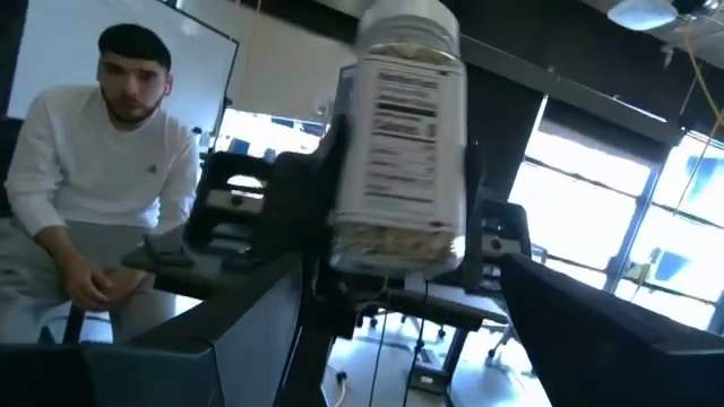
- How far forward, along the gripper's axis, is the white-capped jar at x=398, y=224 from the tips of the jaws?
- 0.012 metres.
